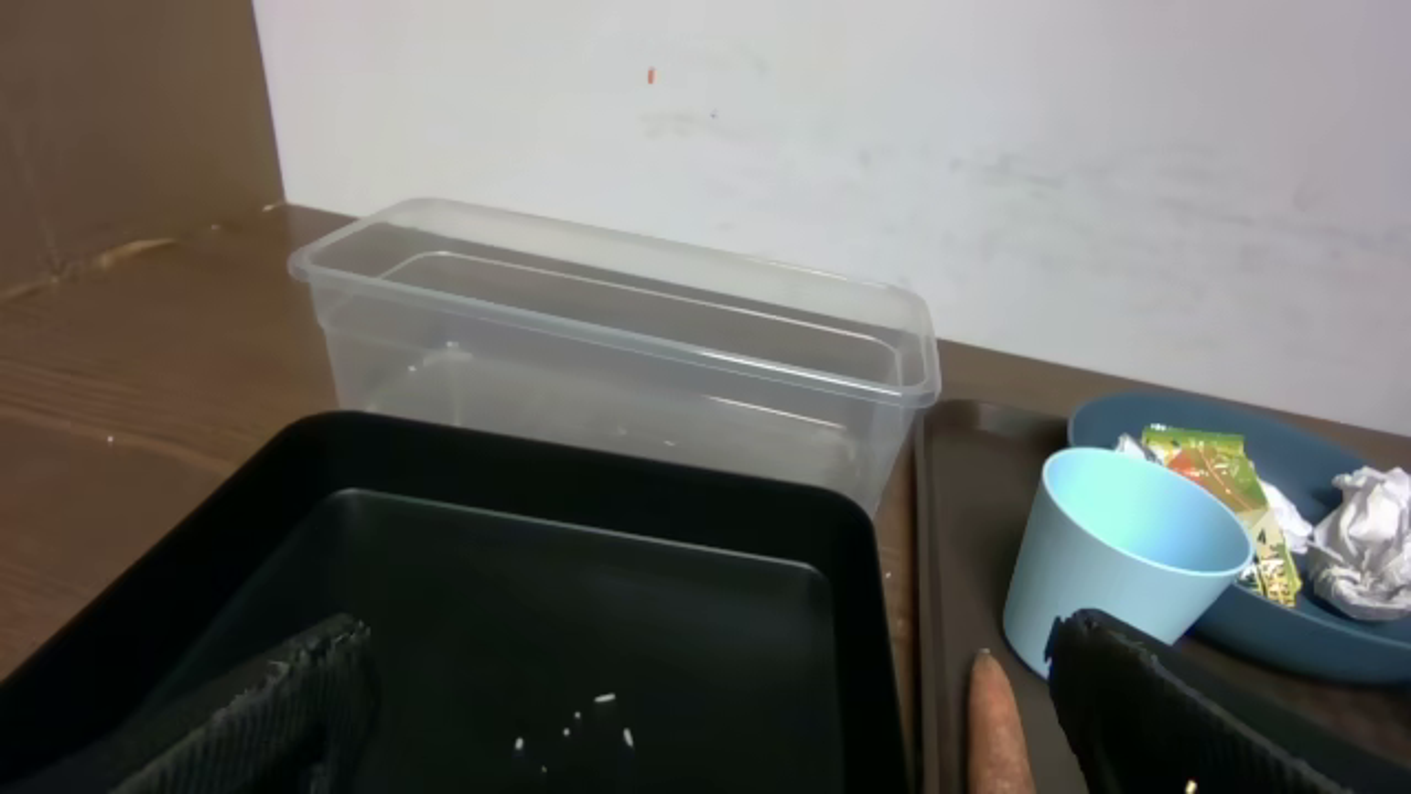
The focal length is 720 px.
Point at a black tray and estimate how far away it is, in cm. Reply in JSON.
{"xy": [697, 614], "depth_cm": 31.3}
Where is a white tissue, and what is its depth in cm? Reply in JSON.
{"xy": [1359, 552], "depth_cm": 35.5}
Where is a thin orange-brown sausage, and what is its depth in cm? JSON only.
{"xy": [993, 698], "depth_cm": 27.3}
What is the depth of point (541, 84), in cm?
58.1
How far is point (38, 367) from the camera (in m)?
0.412
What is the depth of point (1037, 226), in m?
0.550
